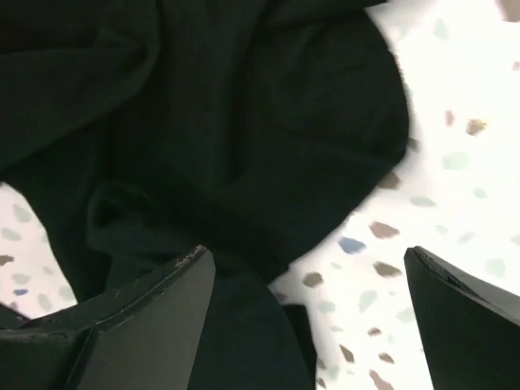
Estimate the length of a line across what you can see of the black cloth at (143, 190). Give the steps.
True span ≈ 25.7 cm
Opposite edges: (20, 190), (369, 190)
Span in the image = 369 - 20 = 349 px
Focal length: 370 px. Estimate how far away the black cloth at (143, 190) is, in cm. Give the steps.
Depth = focal length × true span / span in the image = 370 × 25.7 / 349 = 27.2 cm
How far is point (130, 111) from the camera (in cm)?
27.0
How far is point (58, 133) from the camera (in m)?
0.240
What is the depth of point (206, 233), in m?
0.273
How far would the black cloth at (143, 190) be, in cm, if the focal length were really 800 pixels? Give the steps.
Depth = focal length × true span / span in the image = 800 × 25.7 / 349 = 58.9 cm
